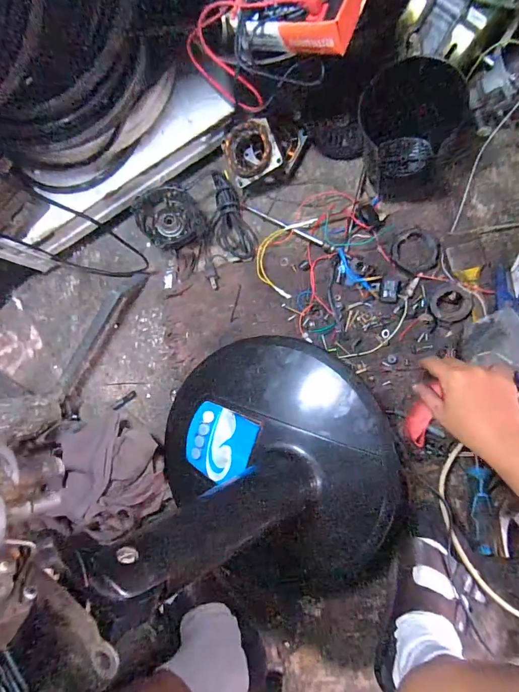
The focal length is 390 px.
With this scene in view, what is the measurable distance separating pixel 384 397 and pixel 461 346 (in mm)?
121

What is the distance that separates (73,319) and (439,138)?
2.019 ft

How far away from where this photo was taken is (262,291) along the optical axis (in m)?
0.58

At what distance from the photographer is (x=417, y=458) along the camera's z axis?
1.776ft

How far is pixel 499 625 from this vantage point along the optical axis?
1.715ft

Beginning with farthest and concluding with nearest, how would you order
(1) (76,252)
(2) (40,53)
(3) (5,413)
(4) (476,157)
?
(1) (76,252), (4) (476,157), (3) (5,413), (2) (40,53)

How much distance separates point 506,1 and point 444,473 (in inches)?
22.58

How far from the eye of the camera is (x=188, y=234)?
0.57m

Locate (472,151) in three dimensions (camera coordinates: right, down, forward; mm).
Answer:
(292, -267, 528)

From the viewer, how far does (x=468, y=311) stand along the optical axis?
1.737 ft

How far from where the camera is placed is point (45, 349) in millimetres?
637

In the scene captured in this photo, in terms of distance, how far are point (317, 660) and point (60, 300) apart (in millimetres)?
675

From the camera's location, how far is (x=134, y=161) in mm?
546

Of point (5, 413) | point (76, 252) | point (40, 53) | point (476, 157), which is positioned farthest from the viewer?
point (76, 252)

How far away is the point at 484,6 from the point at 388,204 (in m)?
0.23

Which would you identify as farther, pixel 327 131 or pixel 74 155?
pixel 327 131

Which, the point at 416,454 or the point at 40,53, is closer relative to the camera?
the point at 40,53

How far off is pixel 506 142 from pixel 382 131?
17.3 centimetres

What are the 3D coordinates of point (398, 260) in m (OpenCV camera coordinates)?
(0.201, -0.124, 0.556)

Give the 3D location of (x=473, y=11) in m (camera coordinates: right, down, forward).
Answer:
(0.245, -0.383, 0.441)

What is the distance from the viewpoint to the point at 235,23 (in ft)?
1.31

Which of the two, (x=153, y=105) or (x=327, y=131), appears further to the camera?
(x=327, y=131)

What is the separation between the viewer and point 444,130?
1.751ft
